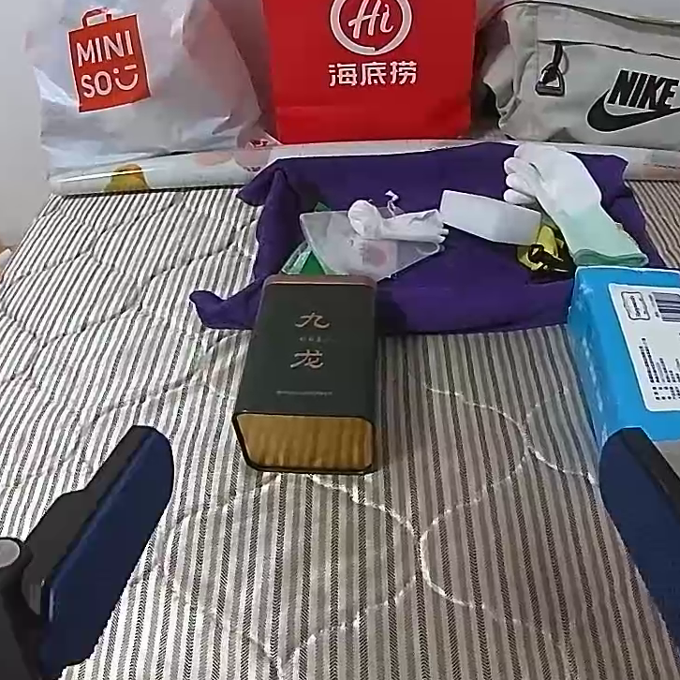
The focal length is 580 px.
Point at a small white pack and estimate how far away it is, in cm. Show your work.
Location: (486, 215)
Edge pixels: (440, 207), (537, 231)
Span in the image = sqrt((537 - 440)^2 + (231 - 207)^2) = 100 px
Physical span ≈ 8.8 cm
Depth = focal length * physical span / span in the image = 580 * 8.8 / 100 = 51.0 cm
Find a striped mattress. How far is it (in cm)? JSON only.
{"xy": [303, 562], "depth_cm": 29.8}
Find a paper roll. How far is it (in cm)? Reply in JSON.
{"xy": [678, 167], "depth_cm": 60.5}
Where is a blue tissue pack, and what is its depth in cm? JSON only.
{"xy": [659, 365], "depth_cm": 33.3}
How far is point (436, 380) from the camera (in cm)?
40.5
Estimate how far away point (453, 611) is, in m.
0.277
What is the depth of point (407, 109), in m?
0.633
